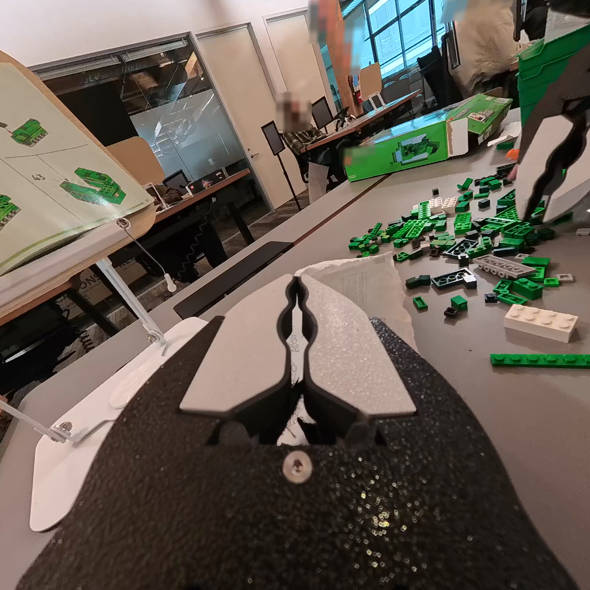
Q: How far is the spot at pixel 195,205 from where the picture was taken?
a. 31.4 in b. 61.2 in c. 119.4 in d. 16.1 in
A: b
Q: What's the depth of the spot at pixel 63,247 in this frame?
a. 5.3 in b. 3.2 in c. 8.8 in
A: c
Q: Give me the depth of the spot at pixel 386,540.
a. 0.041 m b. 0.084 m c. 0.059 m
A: a
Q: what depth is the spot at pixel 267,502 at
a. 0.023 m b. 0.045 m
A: b
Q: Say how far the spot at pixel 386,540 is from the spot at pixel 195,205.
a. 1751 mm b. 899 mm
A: a
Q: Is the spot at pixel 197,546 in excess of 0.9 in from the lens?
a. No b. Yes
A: b
